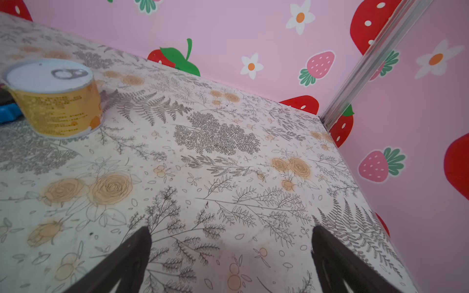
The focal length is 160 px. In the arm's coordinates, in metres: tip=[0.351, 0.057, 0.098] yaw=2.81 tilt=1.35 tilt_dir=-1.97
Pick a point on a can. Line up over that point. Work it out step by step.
Can: pixel (52, 88)
Going straight down, the gripper lands at: (203, 278)
Gap right in the picture ≈ -0.188 m
Gap up in the picture ≈ 0.130 m
Picture right, in the arm's axes = (cos(yaw), sin(yaw)) = (cos(2.81), sin(2.81)) = (-0.946, 0.326)
Picture up, in the arm's axes = (-sin(yaw), cos(yaw)) = (-0.326, -0.946)
Move = gap right × picture right + gap up × picture up = -0.188 × (-0.946, 0.326) + 0.130 × (-0.326, -0.946) = (0.135, -0.184) m
Goal = tip + move = (0.351, 0.057) + (0.135, -0.184) = (0.486, -0.127) m
Distance to move = √(0.135² + (-0.184)²) = 0.228 m
Lined up before the move (within 0.02 m)? 0.228 ≥ 0.02, so no
